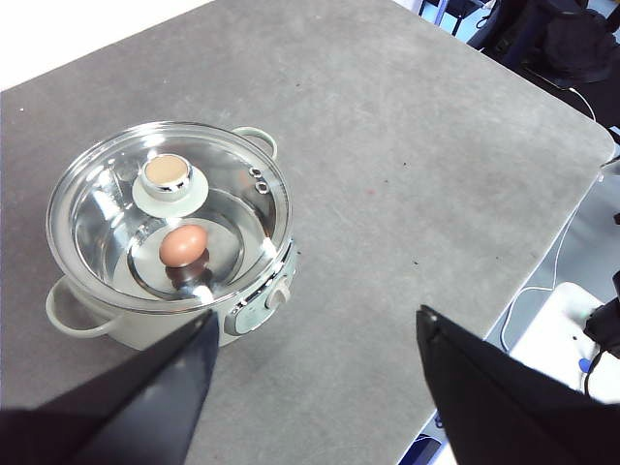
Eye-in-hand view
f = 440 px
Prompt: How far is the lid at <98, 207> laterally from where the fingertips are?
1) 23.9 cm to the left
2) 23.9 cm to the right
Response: 1

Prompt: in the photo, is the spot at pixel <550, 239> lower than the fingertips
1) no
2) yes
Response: 1

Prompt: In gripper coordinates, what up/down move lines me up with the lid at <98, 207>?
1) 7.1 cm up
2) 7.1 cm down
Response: 2

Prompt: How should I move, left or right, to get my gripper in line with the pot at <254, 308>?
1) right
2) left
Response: 2

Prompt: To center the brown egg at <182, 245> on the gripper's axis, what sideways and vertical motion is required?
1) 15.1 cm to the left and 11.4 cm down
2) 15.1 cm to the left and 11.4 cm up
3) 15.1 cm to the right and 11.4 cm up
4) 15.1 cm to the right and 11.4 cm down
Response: 1

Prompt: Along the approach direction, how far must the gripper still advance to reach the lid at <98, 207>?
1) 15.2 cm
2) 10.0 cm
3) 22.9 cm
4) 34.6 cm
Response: 4

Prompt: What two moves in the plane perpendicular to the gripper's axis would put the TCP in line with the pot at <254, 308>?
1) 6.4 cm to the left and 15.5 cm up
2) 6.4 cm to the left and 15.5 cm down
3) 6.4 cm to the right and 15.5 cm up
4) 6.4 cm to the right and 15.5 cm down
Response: 2

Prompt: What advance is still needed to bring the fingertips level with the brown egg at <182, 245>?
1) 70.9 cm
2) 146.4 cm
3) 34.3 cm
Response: 3

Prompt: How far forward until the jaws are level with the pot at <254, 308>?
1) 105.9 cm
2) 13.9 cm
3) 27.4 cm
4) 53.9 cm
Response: 3

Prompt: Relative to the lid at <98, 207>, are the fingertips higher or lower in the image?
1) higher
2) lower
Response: 2

